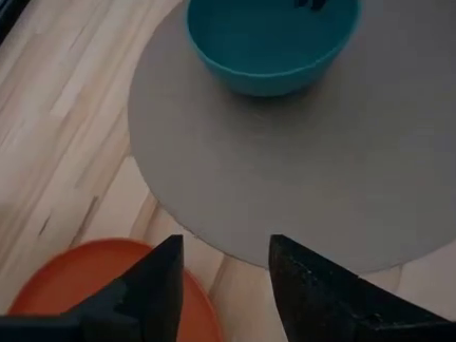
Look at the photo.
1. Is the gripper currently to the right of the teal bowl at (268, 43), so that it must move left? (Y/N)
N
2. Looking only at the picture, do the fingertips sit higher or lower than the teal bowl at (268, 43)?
In the picture, the fingertips appear lower than the teal bowl at (268, 43).
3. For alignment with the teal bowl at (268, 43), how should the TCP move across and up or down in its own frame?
Move 62 mm right and 81 mm up.
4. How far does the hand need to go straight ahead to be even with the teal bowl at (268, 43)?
The teal bowl at (268, 43) is 298 mm ahead.
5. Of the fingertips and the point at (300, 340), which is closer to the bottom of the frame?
The point at (300, 340) is closer to the bottom edge than the fingertips.
